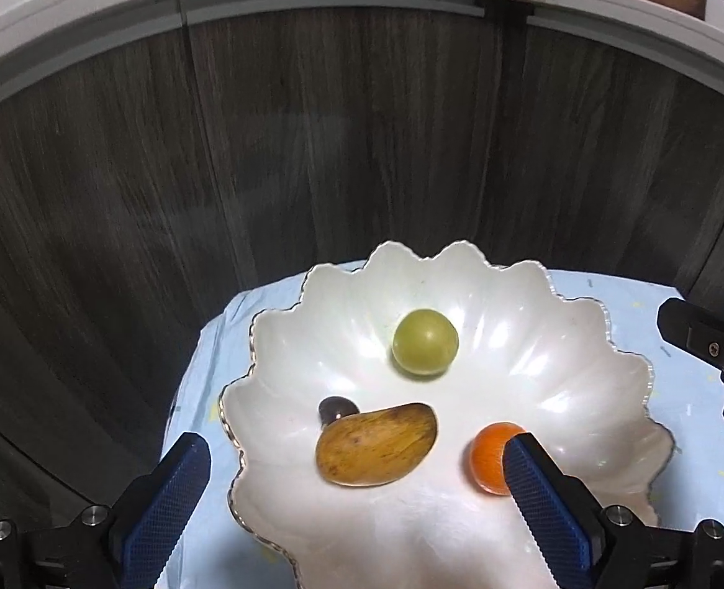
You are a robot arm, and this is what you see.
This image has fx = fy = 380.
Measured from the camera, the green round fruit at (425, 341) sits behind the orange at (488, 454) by 57 millimeters.
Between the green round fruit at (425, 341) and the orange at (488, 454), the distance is 89 millimeters.
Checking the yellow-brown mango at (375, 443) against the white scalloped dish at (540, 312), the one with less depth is the yellow-brown mango.
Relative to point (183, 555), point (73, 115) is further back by 47 millimeters.
